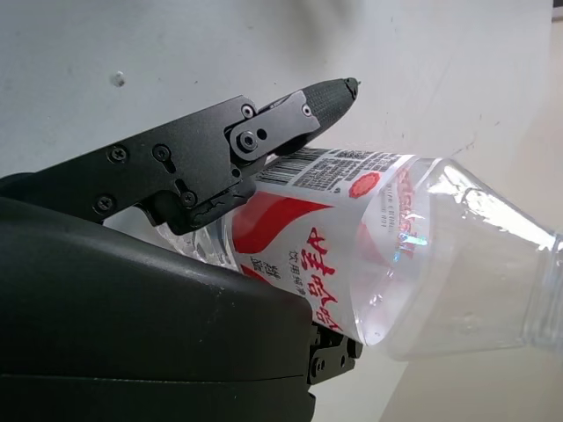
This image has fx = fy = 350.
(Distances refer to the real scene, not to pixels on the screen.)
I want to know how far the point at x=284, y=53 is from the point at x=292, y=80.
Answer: 16 mm
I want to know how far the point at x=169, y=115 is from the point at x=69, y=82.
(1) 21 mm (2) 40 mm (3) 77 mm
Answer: 2
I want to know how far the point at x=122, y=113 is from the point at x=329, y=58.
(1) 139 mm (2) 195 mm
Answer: 1
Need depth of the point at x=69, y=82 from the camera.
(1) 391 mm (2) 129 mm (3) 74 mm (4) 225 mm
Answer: 2
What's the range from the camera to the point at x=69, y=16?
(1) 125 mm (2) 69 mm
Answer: 1
